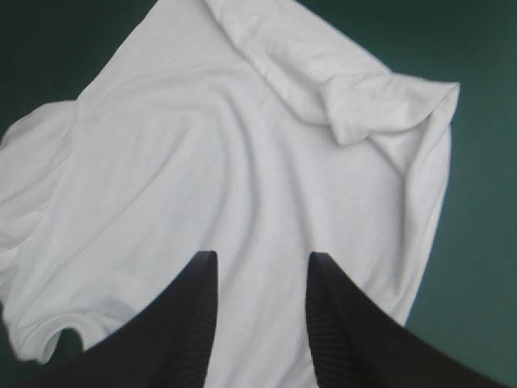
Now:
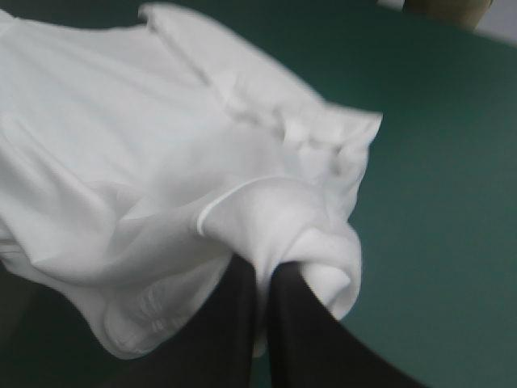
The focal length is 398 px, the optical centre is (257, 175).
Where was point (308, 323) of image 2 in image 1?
on the gripper
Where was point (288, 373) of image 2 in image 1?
on the gripper
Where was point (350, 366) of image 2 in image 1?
on the gripper
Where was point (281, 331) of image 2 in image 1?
on the gripper
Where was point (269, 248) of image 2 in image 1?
moved
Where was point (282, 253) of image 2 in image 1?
moved
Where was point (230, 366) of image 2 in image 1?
on the gripper
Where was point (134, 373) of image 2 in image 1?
on the gripper
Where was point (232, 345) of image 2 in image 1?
on the gripper
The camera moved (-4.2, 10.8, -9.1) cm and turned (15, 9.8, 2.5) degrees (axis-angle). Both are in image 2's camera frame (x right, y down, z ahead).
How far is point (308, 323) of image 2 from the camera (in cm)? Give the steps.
Same point in image 1: it moves with the camera, so can't triangulate
Depth by eye ≈ 8.0 cm
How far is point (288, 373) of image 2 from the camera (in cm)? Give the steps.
Same point in image 1: it moves with the camera, so can't triangulate
Depth by eye ≈ 6.4 cm
